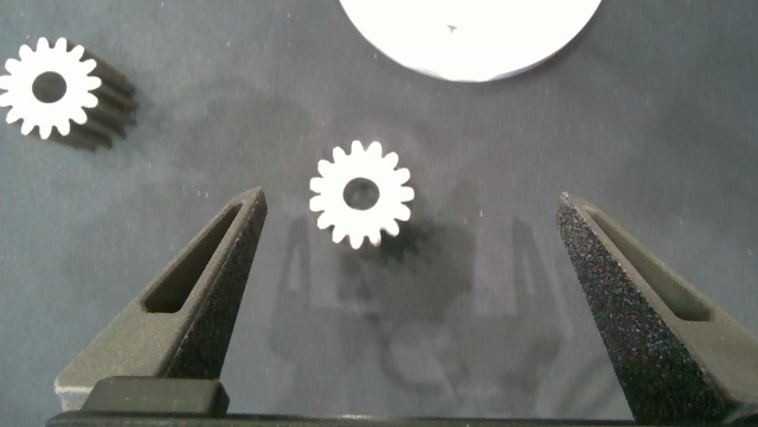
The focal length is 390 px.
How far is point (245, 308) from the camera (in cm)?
17.3
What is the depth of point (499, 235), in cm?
17.7
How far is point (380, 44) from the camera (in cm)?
17.7
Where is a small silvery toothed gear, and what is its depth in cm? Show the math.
Location: (64, 88)
Edge pixels: (58, 140), (79, 45)
Apparent size = √((79 - 58)² + (140 - 45)²) = 97 px
Real size ≈ 4.0 cm
Depth = focal length × real size / apparent size = 390 × 4.0 / 97 = 16.1 cm
